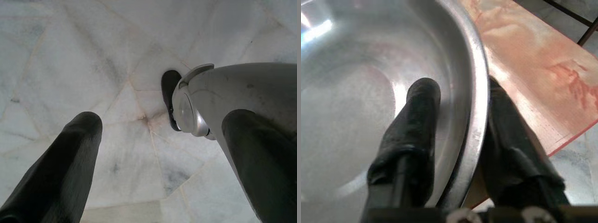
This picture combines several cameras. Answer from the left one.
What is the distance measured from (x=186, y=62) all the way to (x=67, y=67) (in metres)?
0.362

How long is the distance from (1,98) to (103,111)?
0.341 meters

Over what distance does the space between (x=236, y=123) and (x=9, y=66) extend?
707 millimetres

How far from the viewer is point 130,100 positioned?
590 mm

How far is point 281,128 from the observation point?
8.3cm

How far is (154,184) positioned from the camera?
0.645 metres

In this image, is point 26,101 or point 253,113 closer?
point 253,113

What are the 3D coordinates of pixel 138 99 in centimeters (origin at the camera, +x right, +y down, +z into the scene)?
(-3.7, -3.6, 58.8)

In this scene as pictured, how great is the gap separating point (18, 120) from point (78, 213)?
27.17 inches

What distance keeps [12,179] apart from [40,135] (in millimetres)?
213

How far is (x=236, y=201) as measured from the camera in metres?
0.646

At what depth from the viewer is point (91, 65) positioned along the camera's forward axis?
0.573 m

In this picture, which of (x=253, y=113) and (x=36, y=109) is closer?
(x=253, y=113)

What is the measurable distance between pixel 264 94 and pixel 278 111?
1.5 centimetres

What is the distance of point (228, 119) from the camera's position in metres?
0.099

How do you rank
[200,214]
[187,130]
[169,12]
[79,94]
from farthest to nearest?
[200,214], [79,94], [169,12], [187,130]

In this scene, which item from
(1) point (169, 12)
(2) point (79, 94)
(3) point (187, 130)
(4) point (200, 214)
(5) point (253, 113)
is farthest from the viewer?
(4) point (200, 214)

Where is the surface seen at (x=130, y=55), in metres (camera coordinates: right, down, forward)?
(-0.057, -0.166, 0.560)

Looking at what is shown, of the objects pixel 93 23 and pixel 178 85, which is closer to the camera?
pixel 178 85

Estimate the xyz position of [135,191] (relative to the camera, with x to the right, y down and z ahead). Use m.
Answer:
(-0.052, 0.277, 0.654)

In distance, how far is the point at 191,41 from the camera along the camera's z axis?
54.4 cm

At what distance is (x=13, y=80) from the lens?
596 mm

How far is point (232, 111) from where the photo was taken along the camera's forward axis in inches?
4.02
